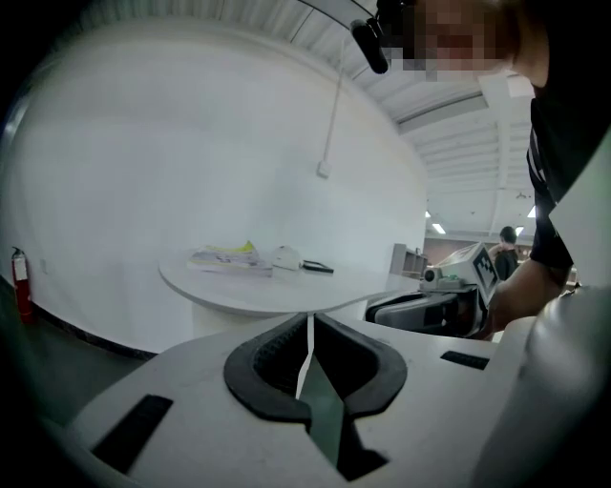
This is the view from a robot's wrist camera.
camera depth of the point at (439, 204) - 118.0 in
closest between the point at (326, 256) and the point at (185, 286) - The point at (185, 286)
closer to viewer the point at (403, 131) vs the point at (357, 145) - The point at (357, 145)
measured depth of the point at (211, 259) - 11.3 in
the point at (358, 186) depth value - 41.5 in
